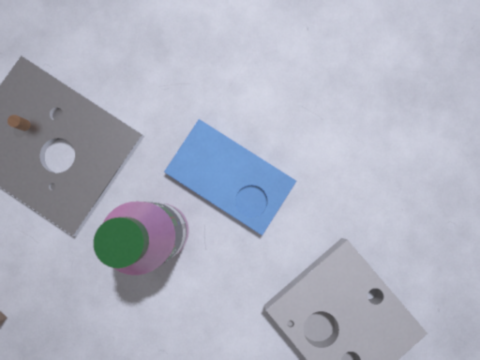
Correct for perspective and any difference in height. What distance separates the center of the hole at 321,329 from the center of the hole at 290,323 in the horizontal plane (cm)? 2.6
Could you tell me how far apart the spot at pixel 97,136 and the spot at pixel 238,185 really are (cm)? 13.5
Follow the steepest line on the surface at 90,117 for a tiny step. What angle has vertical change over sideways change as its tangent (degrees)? 0
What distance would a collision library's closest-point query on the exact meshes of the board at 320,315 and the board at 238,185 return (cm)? 4.8
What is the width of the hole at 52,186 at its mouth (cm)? 0.6
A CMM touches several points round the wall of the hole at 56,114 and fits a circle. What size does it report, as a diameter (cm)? 1.2
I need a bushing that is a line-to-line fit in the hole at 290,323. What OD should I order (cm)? 0.6
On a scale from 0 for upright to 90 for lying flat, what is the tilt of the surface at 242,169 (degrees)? 90
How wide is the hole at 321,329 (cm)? 3.0
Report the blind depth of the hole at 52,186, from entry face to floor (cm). 0.3
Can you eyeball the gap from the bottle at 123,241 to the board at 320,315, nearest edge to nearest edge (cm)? 8.9
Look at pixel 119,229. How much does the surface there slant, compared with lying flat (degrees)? 0
